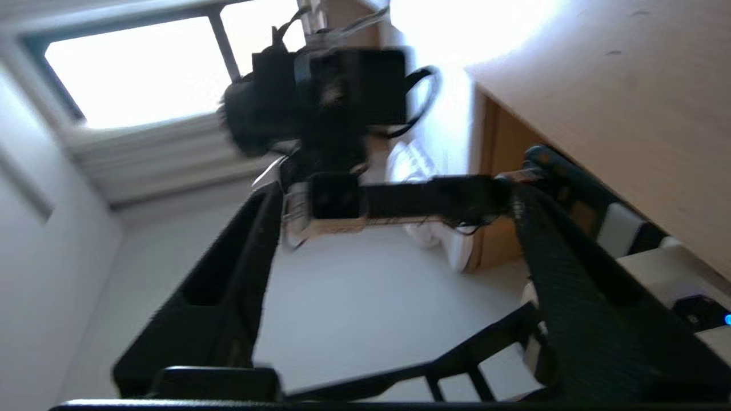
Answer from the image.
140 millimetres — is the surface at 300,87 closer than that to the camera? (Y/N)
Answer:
N
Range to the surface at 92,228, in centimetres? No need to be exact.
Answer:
about 252 centimetres
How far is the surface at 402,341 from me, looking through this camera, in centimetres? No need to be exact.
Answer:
about 185 centimetres
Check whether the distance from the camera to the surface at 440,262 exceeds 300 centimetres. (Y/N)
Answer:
N
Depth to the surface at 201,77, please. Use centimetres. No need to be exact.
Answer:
about 268 centimetres
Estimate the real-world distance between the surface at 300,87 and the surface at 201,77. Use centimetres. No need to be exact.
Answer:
about 283 centimetres
